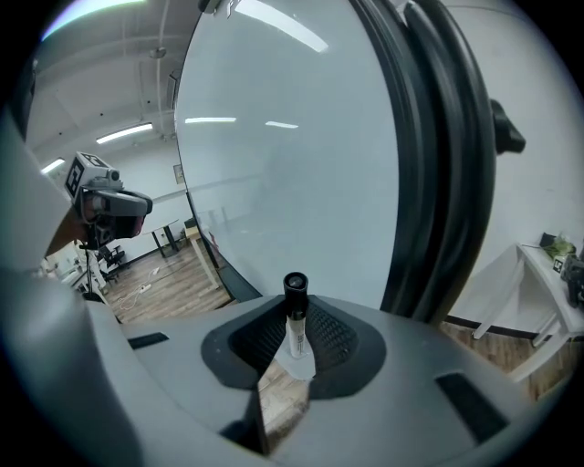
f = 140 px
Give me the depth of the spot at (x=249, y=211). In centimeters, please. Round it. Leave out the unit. 18
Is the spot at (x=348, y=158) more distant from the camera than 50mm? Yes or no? Yes.
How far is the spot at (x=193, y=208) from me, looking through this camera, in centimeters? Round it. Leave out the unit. 82
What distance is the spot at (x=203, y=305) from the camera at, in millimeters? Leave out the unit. 1309
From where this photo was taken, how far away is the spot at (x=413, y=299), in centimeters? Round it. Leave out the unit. 6
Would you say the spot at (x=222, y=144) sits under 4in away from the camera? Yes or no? No.
